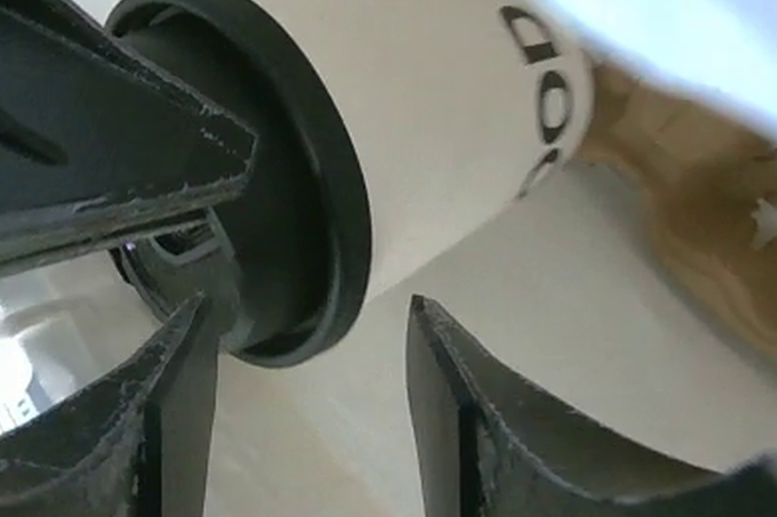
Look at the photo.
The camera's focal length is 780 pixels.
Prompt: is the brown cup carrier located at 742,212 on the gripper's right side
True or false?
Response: True.

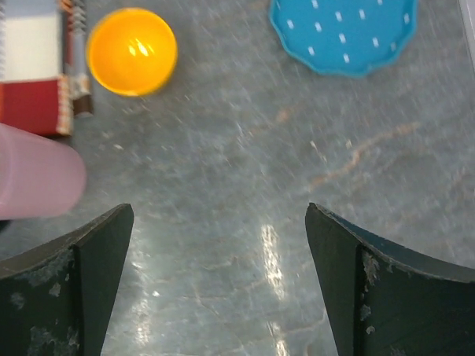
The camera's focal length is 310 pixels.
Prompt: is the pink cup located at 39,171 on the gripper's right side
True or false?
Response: False.

